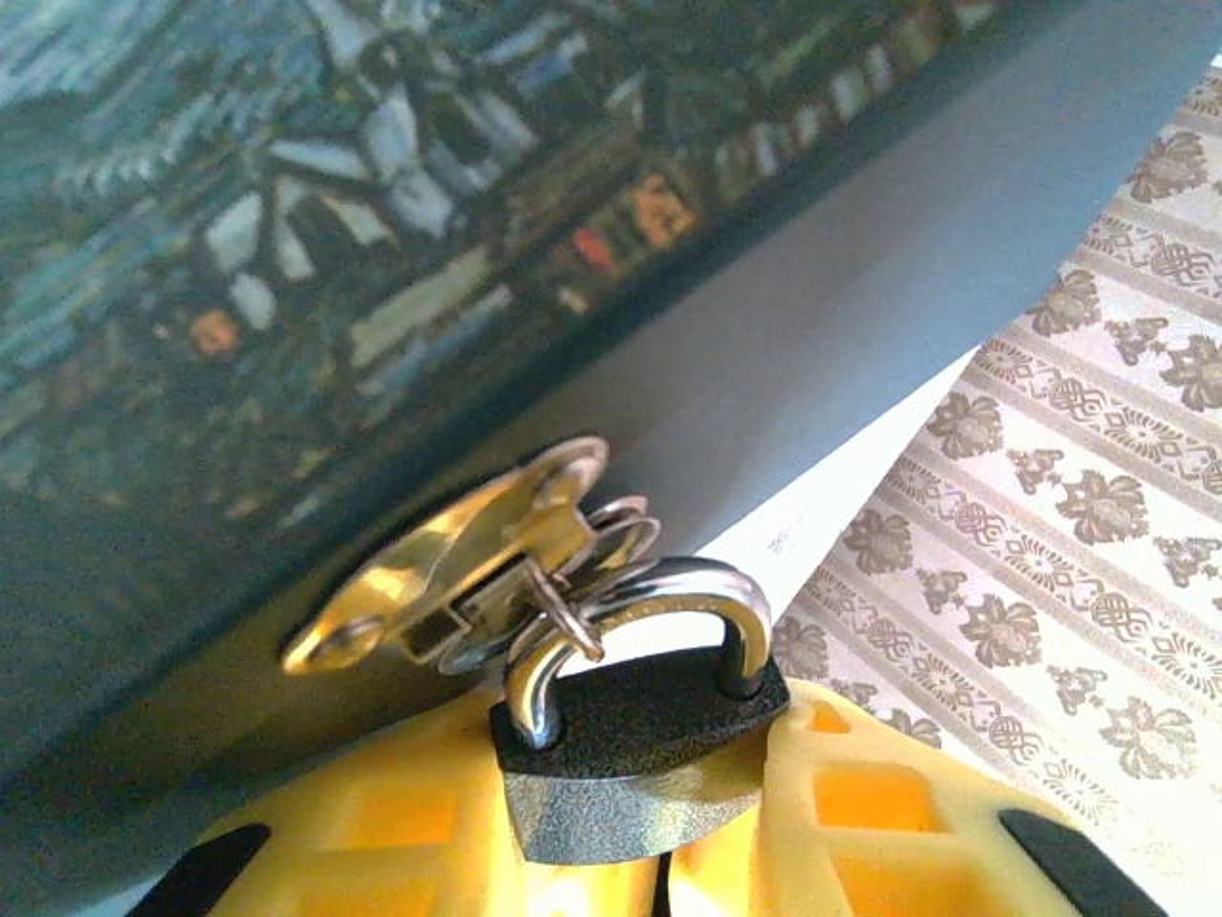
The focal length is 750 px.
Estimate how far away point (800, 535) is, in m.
0.630
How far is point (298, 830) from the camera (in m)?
0.060
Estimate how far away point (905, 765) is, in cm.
6.7
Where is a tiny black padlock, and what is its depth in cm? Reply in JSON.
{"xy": [631, 759], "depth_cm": 7.2}
